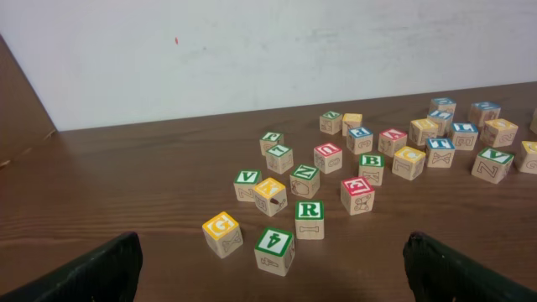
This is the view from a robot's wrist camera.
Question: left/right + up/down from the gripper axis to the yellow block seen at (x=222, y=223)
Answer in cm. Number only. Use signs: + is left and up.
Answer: [+5.1, -12.5]

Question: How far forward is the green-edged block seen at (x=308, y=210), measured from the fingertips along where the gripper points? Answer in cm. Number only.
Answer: 16.5

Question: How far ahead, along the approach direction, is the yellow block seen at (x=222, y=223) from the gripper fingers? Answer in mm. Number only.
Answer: 157

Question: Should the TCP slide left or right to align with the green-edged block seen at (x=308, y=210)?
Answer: right

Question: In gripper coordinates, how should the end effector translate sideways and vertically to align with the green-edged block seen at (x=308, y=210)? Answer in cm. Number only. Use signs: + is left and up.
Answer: [-4.1, -11.4]

